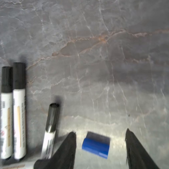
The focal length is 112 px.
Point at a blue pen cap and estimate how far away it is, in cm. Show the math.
Location: (96, 145)
Edges: (82, 143), (108, 152)
Size in the image = sqrt((108 - 82)**2 + (152 - 143)**2) = 28 px
True size ~ 3.5 cm
Distance = focal length * true size / size in the image = 112 * 3.5 / 28 = 14.0 cm
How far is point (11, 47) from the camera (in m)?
0.160
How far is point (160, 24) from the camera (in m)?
0.119
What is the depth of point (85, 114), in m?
0.148
